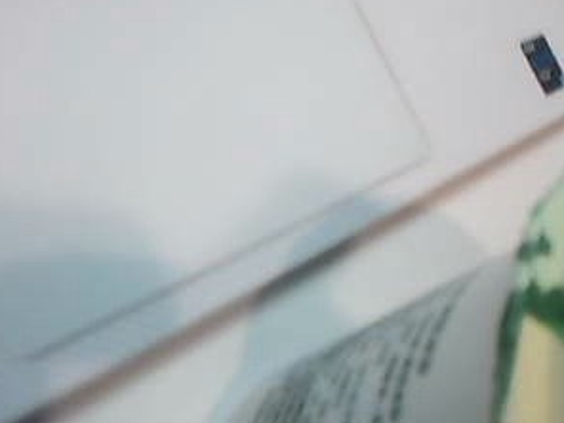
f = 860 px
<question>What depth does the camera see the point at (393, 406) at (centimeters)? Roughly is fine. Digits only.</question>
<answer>10</answer>
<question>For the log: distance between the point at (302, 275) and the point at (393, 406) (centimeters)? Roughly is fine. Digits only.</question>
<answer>9</answer>
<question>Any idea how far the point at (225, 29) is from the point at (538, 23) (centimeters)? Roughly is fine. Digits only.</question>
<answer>12</answer>
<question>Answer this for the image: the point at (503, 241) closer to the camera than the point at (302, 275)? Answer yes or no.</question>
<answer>No.</answer>
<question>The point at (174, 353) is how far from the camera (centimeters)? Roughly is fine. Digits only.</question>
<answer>16</answer>
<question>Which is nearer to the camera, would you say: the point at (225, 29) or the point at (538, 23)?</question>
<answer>point at (225, 29)</answer>
